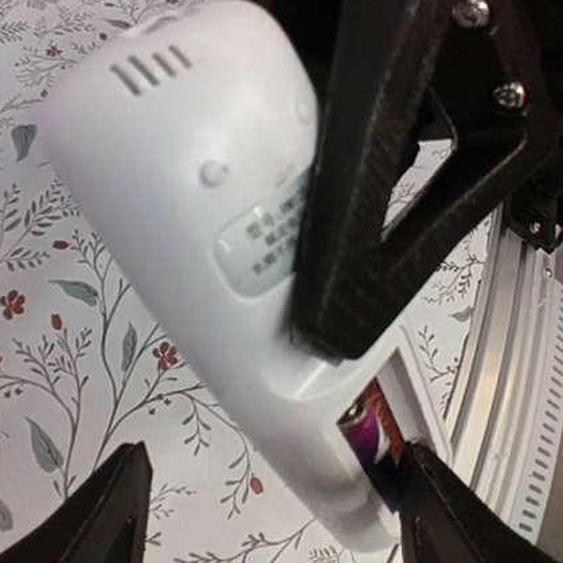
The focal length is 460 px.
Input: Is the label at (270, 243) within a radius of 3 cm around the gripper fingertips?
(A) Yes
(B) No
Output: (B) No
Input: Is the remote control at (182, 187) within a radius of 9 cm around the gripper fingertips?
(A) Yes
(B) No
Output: (A) Yes
